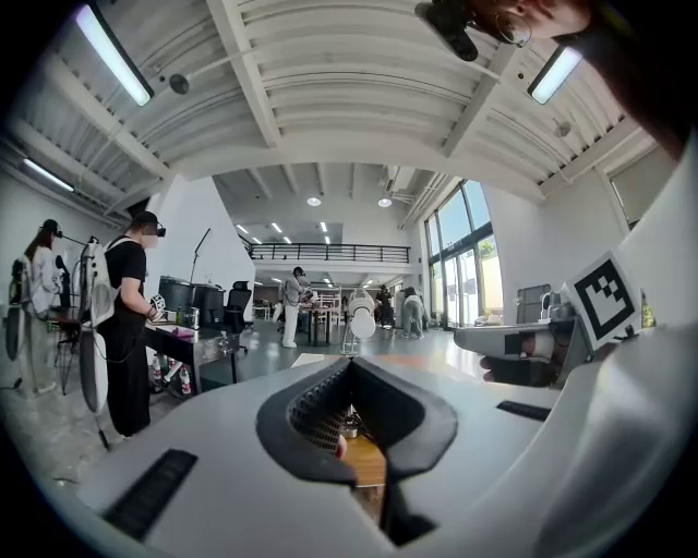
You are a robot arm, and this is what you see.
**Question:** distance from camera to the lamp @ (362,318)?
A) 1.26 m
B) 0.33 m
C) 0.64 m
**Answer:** B) 0.33 m

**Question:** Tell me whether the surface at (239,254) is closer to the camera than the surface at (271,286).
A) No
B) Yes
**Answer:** B) Yes

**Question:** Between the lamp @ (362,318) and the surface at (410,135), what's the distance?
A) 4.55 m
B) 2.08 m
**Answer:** B) 2.08 m

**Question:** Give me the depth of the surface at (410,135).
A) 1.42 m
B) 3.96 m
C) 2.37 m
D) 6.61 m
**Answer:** A) 1.42 m

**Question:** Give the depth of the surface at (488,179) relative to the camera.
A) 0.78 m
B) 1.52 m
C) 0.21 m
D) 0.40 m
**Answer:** B) 1.52 m

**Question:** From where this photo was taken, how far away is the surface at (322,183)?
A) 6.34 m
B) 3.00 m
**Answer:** A) 6.34 m

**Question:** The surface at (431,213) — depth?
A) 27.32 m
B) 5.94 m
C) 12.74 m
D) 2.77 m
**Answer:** B) 5.94 m

